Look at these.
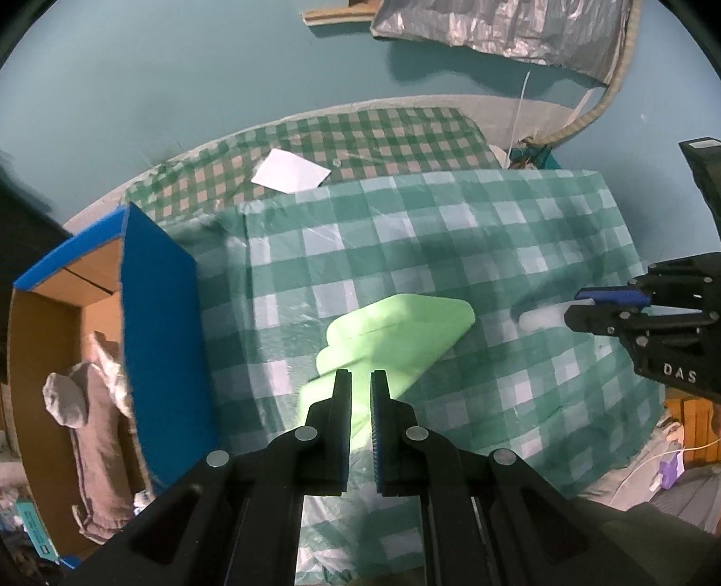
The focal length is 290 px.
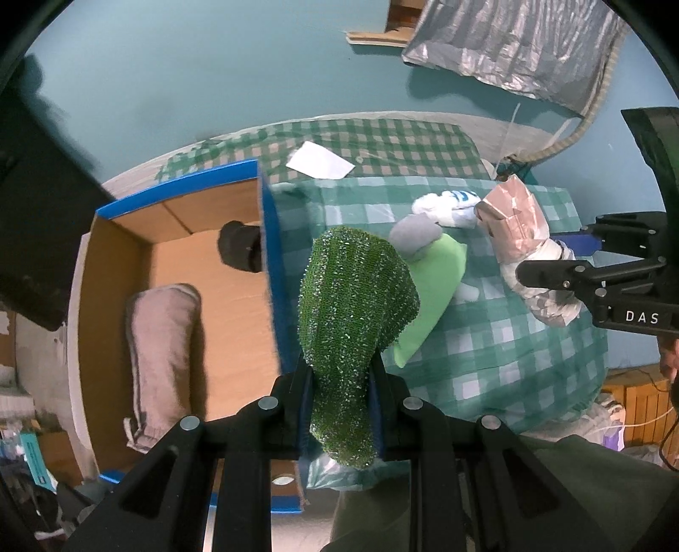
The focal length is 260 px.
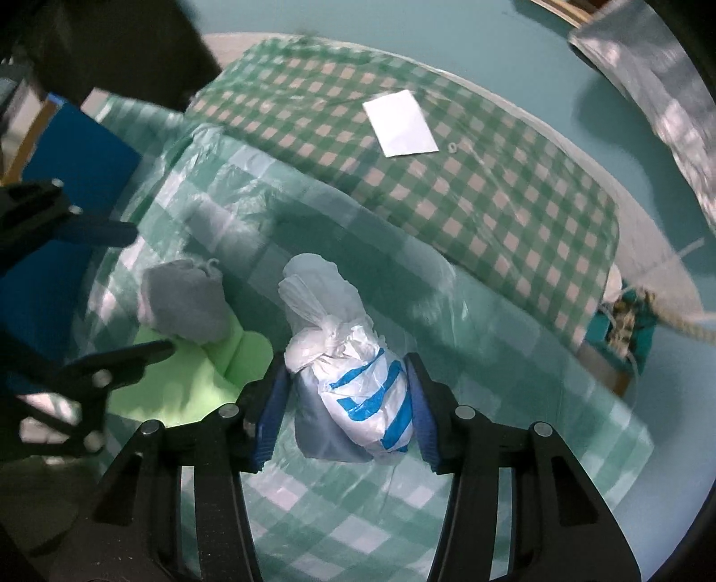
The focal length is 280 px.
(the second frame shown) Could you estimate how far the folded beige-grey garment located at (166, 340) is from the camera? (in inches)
9.4

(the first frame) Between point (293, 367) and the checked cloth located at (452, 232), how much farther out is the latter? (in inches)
1.7

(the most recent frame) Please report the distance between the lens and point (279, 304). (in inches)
6.3

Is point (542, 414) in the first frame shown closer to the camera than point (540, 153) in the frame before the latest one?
Yes.

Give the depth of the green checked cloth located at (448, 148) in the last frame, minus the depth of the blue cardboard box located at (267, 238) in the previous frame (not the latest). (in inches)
11.3

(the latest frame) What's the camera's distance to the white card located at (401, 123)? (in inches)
20.0

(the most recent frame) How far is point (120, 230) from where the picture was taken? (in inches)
4.7

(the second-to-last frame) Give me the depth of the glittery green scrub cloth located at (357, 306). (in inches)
4.1

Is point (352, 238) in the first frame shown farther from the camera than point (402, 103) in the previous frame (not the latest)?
No.

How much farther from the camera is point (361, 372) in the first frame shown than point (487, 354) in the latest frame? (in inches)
3.1

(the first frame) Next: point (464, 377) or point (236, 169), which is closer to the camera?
point (464, 377)

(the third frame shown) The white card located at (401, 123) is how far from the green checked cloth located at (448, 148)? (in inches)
4.5

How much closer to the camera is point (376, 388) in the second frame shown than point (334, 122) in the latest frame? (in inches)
18.2

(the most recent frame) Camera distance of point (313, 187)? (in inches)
6.5

